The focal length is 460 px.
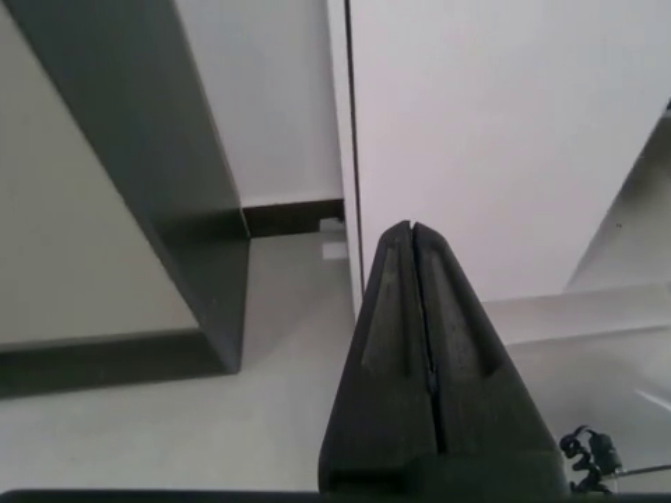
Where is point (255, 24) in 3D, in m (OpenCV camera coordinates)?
(-0.088, -0.252, 0.516)

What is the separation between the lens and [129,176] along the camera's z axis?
36.5cm

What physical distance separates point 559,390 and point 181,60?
0.608 metres

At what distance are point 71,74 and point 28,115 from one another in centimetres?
4.2

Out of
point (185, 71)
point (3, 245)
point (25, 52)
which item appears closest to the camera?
point (25, 52)

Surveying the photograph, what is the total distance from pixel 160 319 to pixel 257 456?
207 millimetres

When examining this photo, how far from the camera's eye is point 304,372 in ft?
2.008

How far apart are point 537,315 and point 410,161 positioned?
374 millimetres

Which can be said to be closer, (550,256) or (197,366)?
(550,256)

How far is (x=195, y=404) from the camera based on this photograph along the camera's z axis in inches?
23.53

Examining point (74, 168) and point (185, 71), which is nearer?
point (74, 168)

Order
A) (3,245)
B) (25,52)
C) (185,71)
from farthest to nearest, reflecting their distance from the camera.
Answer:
1. (185,71)
2. (3,245)
3. (25,52)

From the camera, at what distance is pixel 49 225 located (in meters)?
0.387

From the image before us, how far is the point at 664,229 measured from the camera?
547mm

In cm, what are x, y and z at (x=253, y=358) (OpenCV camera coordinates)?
(-11.0, 14.6, 62.9)

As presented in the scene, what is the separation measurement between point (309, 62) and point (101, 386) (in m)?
0.491

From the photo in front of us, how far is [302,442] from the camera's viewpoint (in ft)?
1.846

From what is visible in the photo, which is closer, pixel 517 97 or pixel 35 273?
pixel 517 97

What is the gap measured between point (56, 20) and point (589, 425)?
664 mm

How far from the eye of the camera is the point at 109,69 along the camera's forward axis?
351 millimetres

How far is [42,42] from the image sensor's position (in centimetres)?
28.0

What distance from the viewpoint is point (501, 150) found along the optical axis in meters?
0.347

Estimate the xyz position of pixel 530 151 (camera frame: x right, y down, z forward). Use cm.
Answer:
(15.4, -7.9, 34.9)
